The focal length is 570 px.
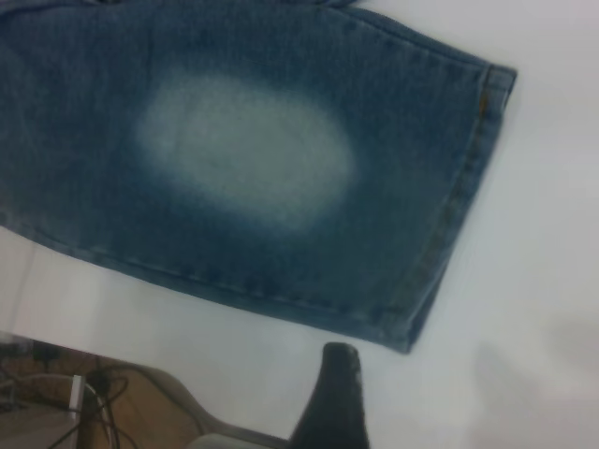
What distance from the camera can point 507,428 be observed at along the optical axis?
34.4 cm

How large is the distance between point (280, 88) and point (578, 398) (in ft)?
0.919

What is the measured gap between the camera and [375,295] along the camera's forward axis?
1.235ft

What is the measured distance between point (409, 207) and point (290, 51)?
0.143 m

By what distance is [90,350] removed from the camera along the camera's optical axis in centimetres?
44.3

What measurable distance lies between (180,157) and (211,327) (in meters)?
0.132

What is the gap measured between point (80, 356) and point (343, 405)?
1.298ft

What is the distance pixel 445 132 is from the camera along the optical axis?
379mm

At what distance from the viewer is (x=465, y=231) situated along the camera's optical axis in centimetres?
36.8

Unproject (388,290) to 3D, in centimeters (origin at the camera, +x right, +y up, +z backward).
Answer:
(6.2, -4.0, -37.4)

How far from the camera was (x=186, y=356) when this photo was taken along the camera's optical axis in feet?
1.372

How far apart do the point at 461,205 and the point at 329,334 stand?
122 mm

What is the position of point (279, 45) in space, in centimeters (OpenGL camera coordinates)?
(-1.1, 13.4, -41.5)

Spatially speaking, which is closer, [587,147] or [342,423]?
[342,423]

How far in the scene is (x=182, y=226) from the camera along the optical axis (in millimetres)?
428

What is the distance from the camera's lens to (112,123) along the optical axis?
446 millimetres

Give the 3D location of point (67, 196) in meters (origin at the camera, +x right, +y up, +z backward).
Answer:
(-0.177, 0.026, -0.448)

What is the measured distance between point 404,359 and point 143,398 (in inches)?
7.69

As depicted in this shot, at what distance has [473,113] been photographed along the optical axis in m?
0.375
